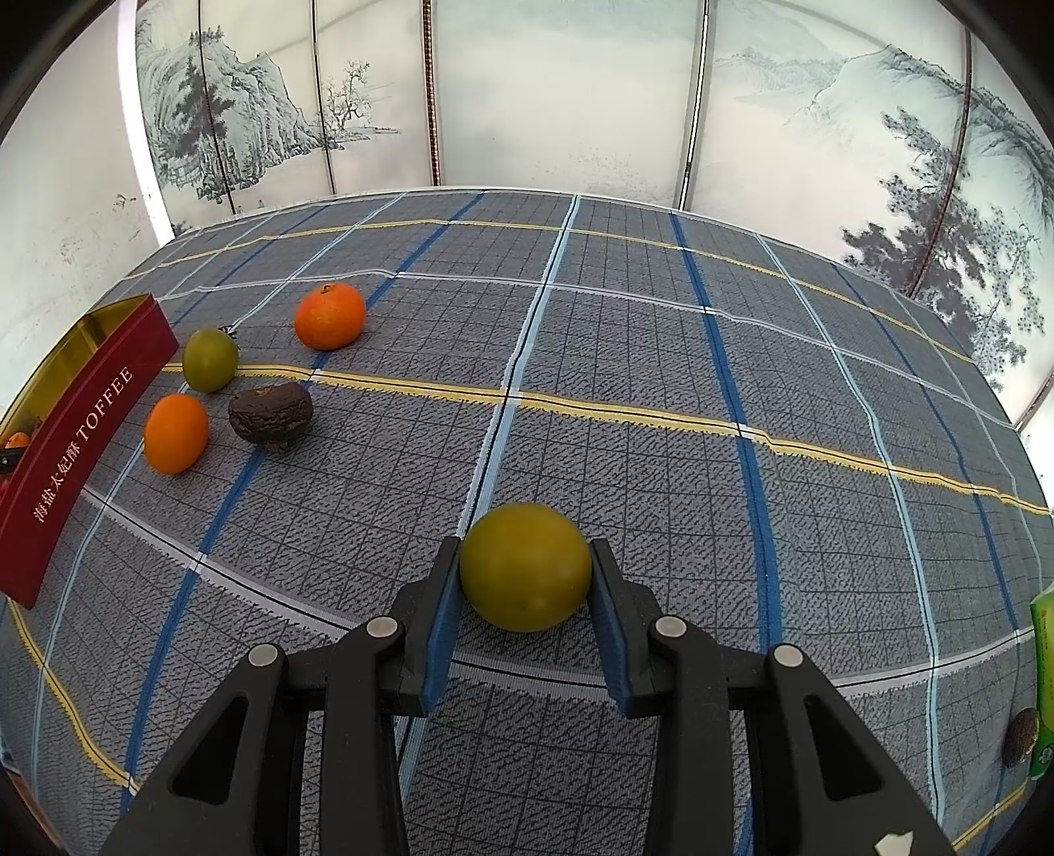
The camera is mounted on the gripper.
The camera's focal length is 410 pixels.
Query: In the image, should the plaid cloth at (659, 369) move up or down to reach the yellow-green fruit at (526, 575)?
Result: down
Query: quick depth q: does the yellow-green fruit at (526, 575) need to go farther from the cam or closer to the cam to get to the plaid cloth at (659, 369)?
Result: farther
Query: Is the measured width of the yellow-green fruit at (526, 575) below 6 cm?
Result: Yes
